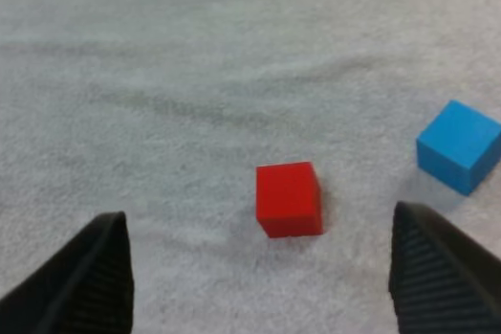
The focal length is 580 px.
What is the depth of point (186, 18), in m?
0.557
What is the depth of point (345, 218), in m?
0.411
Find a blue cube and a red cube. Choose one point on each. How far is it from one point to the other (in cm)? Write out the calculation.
Blue cube: at (461, 144), depth ≈ 37.7 cm
Red cube: at (289, 192), depth ≈ 39.1 cm
Gap in the image plane ≈ 11.4 cm
Depth gap = 39.1 - 37.7 = 1.4 cm
Distance = √(gap in the image plane² + depth gap²) = √(11.4² + 1.4²) = 11.5 cm
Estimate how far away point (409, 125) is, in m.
0.436
